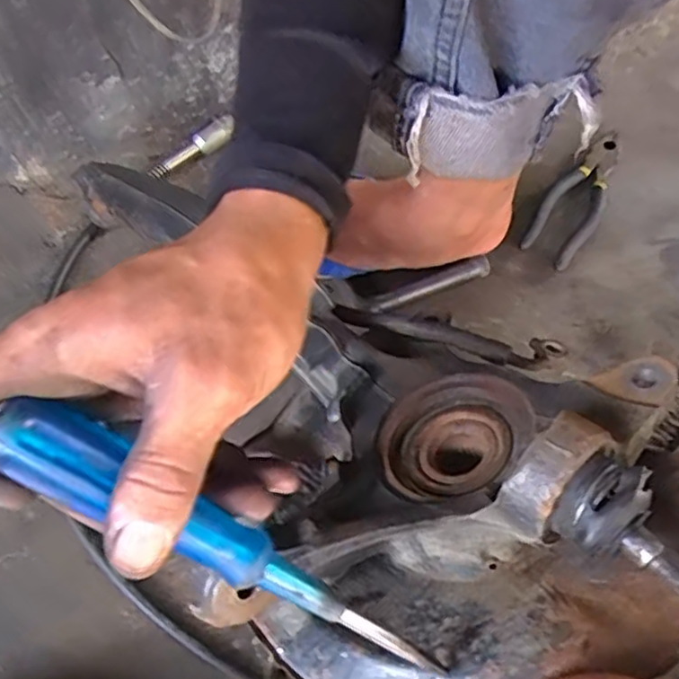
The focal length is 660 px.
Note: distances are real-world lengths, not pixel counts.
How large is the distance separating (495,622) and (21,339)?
8.71 inches

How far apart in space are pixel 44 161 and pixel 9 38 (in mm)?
112

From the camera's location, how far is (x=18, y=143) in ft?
1.860

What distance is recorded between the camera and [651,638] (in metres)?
0.264

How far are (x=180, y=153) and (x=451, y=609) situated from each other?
1.530ft

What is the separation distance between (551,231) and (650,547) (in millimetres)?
388

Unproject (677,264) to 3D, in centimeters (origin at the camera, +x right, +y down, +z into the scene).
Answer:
(30.0, -6.6, 58.7)

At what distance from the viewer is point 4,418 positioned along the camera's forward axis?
0.667ft

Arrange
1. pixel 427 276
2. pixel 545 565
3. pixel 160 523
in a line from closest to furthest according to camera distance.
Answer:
pixel 160 523
pixel 545 565
pixel 427 276

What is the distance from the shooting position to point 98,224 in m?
0.548

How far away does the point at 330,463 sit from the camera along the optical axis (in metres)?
0.337

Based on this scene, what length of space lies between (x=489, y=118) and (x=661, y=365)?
0.487 ft

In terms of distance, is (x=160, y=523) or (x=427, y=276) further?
(x=427, y=276)

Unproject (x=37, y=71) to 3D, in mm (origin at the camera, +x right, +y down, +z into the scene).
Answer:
(-239, -212, 529)

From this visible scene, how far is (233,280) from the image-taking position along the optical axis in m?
0.213

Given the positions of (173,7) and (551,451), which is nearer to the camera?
(551,451)

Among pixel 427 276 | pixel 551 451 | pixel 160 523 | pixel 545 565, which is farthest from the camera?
pixel 427 276

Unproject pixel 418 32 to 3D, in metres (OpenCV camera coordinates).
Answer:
(0.032, -0.125, 0.272)

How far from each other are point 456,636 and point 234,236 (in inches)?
7.68

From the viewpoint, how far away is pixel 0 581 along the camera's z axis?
400mm

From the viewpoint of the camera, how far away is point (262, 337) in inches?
8.26

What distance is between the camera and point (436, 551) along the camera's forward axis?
1.100 ft

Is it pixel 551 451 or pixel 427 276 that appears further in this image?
pixel 427 276
